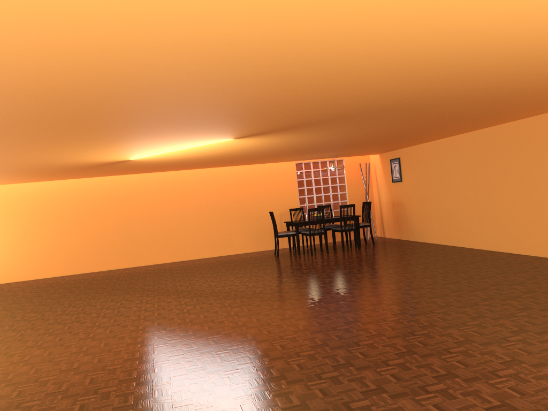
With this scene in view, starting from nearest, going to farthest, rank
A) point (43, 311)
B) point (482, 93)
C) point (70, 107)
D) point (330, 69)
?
1. point (330, 69)
2. point (70, 107)
3. point (482, 93)
4. point (43, 311)

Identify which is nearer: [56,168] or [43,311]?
[43,311]

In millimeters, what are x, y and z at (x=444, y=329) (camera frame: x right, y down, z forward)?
(1203, 878, 3350)

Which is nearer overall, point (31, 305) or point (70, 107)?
point (70, 107)

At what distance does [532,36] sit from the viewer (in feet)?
7.66

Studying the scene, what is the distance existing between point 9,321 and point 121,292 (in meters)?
1.41

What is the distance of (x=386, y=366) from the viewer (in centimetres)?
278

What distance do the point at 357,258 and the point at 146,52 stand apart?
5731 millimetres

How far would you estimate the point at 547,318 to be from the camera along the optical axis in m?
3.39

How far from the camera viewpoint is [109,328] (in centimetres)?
434

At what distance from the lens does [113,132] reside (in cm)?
392

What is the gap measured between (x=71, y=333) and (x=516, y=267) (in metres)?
4.70

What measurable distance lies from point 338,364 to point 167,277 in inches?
187

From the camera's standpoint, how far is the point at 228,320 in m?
4.21

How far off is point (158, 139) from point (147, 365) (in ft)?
7.21

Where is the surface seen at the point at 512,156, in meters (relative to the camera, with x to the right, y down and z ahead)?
(3.08, -0.63, 6.13)

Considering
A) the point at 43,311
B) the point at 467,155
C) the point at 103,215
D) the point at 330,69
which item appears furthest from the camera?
the point at 103,215

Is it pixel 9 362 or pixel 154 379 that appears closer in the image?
pixel 154 379

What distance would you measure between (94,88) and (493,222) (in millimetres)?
5793

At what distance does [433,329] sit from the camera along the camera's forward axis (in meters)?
3.39

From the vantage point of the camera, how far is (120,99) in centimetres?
281

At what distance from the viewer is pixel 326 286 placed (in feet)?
17.4

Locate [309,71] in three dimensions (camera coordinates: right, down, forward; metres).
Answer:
(0.19, -0.73, 2.60)
